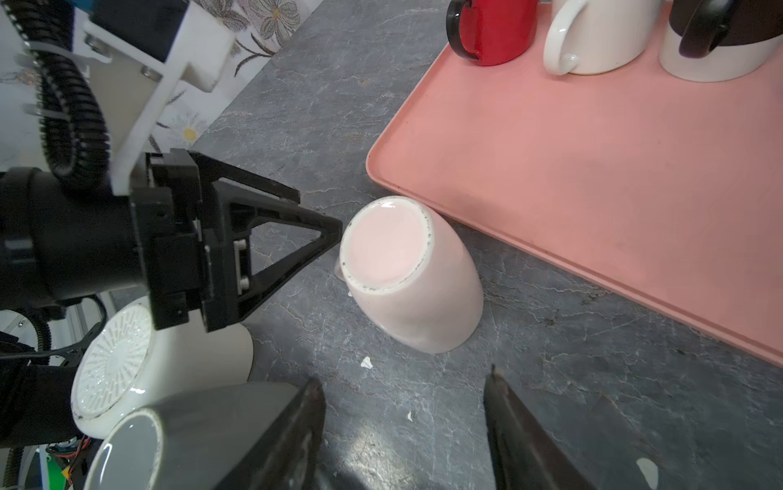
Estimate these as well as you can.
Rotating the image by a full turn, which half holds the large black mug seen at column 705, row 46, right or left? Right
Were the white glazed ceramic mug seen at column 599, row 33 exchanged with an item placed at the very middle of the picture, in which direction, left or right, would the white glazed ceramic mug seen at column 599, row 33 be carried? Left
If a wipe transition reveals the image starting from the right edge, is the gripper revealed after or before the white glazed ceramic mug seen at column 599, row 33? After
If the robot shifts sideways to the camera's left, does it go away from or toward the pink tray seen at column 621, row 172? Away from
